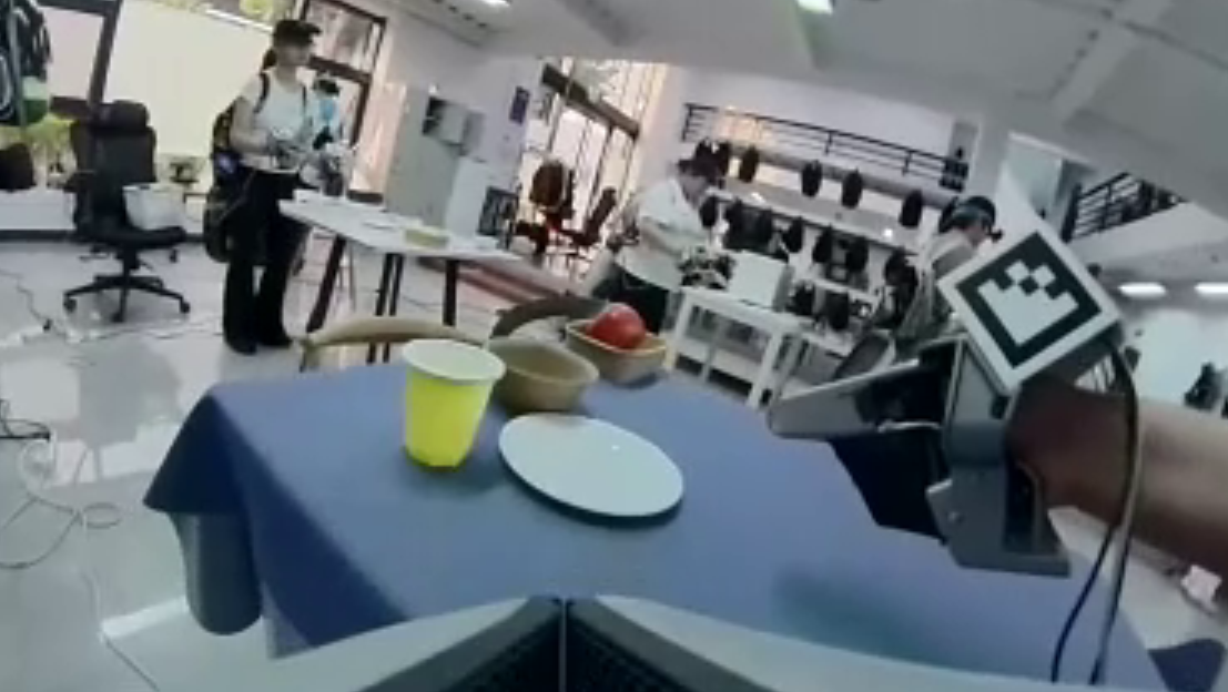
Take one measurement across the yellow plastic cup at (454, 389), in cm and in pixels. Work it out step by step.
Real span ≈ 9.6 cm
Endpoints: (454, 341), (454, 467)
Span in the image = 467 - 341 = 126 px
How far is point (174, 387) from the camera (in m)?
1.750
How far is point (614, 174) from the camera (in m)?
5.809
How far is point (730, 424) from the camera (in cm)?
61.9
